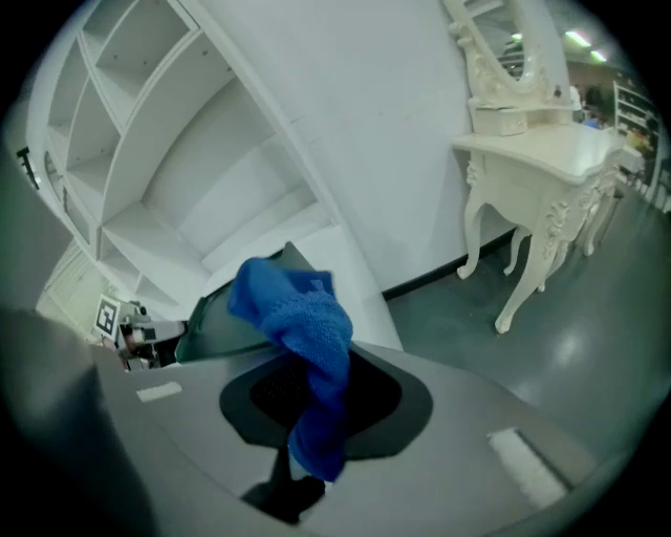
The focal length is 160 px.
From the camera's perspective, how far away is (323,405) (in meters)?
0.080

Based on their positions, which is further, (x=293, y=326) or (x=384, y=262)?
(x=384, y=262)

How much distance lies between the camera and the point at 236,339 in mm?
152

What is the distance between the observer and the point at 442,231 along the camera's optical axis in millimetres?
703

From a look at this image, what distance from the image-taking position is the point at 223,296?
24.2cm

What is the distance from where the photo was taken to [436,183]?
544mm

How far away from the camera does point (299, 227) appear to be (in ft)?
1.430

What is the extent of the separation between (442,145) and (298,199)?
58.7cm

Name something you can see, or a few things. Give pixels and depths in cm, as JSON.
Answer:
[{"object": "blue cloth", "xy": [305, 324], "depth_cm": 7.9}]

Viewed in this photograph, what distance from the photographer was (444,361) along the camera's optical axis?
0.631 metres

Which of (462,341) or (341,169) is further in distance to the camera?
(462,341)

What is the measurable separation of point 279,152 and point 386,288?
892 mm

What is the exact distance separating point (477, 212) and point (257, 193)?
0.889 m

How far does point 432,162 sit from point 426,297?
2.438 feet

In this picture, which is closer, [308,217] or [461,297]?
[308,217]

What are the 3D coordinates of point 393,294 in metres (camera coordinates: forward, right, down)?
(0.972, 0.383, 0.184)

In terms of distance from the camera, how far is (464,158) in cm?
46.4

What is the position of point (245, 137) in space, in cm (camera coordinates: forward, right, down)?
(39.6, -28.8, -41.8)
